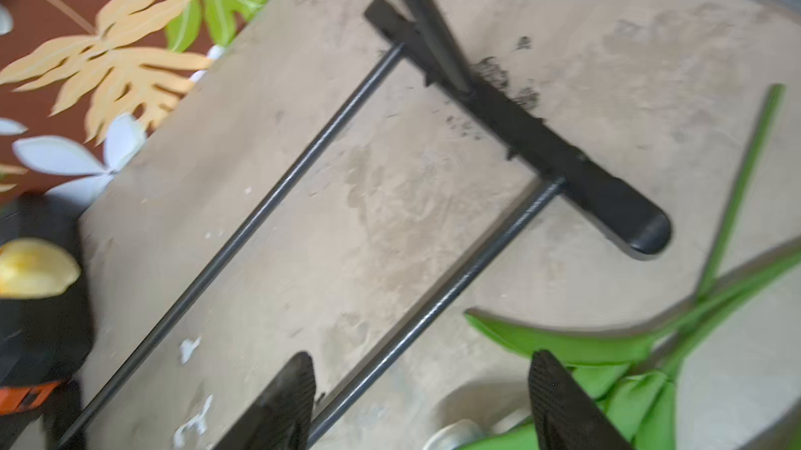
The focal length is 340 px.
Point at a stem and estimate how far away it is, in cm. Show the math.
Pixel: (778, 89)
Edge pixels: (700, 300), (778, 84)
Apparent size = √((778 - 700)² + (300 - 84)²) = 230 px
Actual size ≈ 12.8 cm
Distance from the camera = focal length × actual size / apparent size = 340 × 12.8 / 230 = 18.9 cm
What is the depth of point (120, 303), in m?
0.43
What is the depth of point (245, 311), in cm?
33.4
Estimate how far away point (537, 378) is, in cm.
9.1
